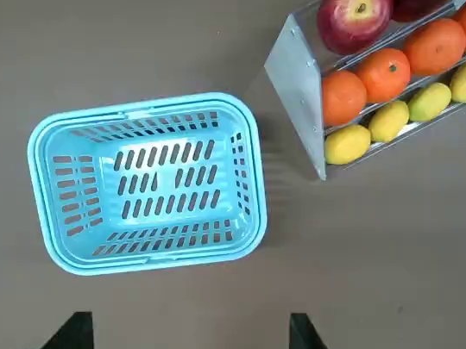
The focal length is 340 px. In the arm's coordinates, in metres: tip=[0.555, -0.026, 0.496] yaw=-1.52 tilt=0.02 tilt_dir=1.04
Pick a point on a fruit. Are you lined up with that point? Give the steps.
Fruit: at (350, 23)
Going straight down, the gripper lands at: (214, 205)
Error right in the image ≈ 0.155 m
Error up in the image ≈ 0.226 m
Image right, in the arm's axes = (cos(yaw), sin(yaw)) = (cos(-1.52), sin(-1.52)) = (0.051, -0.999)
Image up, in the arm's axes = (-sin(yaw), cos(yaw)) = (0.999, 0.051)
Move = error right · image right + error up · image up = 0.155 · (0.051, -0.999) + 0.226 · (0.999, 0.051) = (0.234, -0.143) m
Goal = tip + move = (0.555, -0.026) + (0.234, -0.143) = (0.789, -0.169) m
Length of the move = √(0.234² + (-0.143)²) = 0.274 m
Lined up (within 0.02 m)? 0.274 ≥ 0.02, so no
